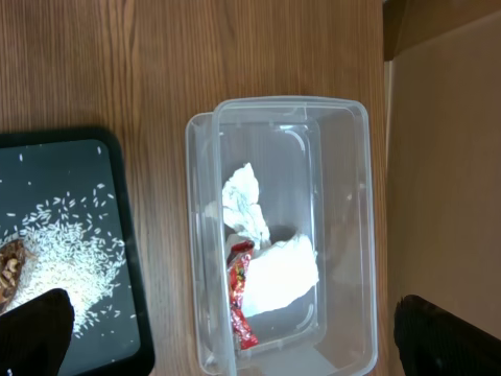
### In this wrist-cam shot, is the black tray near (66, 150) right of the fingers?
No.

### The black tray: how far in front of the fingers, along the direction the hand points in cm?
About 26 centimetres.

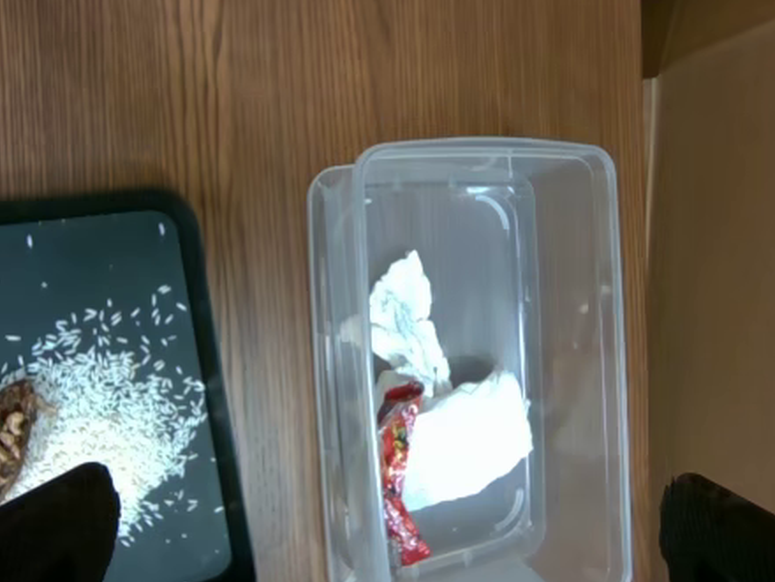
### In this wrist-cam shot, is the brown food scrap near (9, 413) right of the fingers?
No.

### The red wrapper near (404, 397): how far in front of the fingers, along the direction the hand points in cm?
About 24 centimetres.

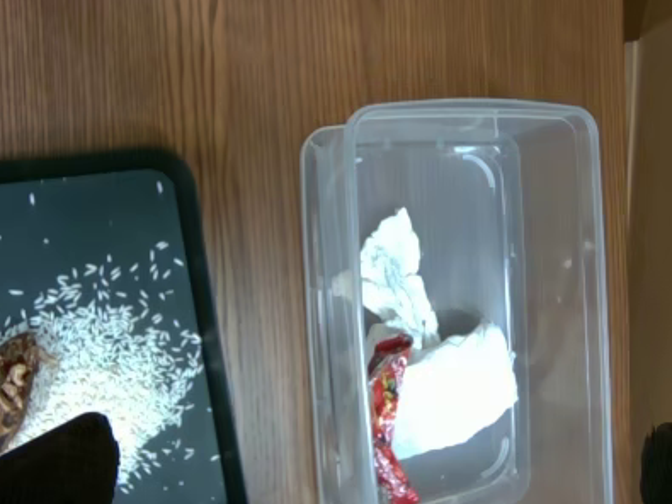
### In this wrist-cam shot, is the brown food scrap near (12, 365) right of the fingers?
No.

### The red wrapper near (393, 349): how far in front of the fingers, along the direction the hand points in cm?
About 24 centimetres.

